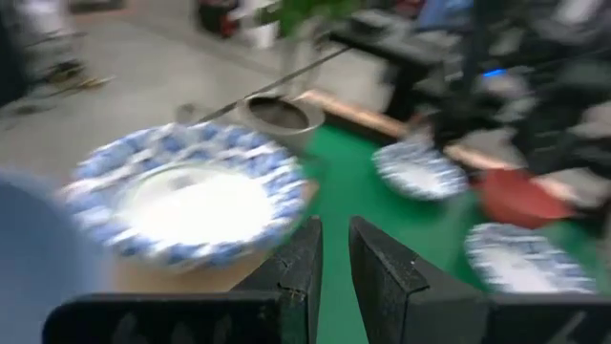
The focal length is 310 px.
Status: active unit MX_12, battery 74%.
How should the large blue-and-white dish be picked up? Grip it gently by the rim and keep it level, since it may be breakable.
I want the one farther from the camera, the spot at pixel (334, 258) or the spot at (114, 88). Of the spot at pixel (334, 258) and the spot at (114, 88), the more remote from the camera is the spot at (114, 88).
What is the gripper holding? The gripper isn't holding anything.
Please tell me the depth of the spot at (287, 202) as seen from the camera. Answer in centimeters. The distance from the camera to the spot at (287, 202) is 26.6 centimeters.
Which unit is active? The active unit is MX_12.
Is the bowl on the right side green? No, the bowl on the right side is red.
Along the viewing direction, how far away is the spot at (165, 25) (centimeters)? The camera is separated from the spot at (165, 25) by 367.6 centimeters.
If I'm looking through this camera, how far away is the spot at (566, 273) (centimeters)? The range from the camera to the spot at (566, 273) is 49.9 centimeters.
